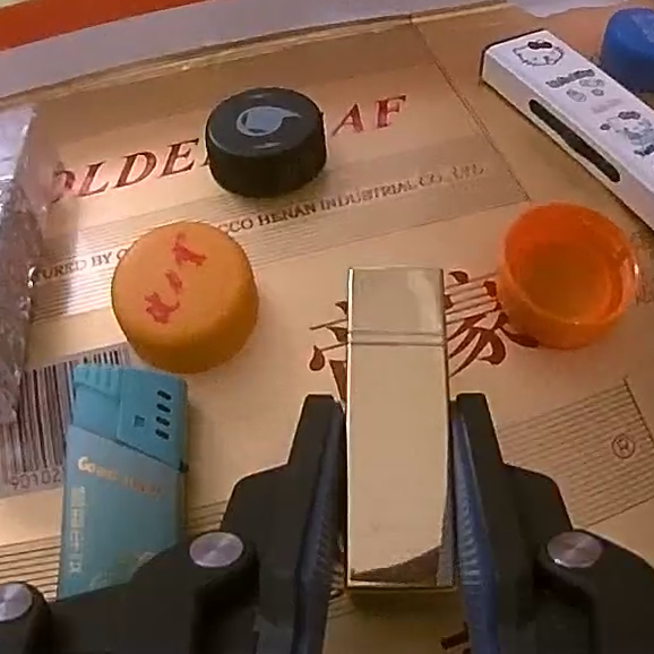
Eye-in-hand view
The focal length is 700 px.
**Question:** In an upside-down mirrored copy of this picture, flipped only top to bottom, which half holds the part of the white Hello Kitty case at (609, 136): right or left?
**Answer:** right

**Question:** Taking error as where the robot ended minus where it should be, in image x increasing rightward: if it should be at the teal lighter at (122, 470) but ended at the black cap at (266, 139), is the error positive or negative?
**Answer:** positive

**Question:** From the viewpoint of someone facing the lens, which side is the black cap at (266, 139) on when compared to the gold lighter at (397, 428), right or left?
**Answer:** right

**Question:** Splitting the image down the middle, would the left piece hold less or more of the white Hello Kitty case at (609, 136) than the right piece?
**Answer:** less

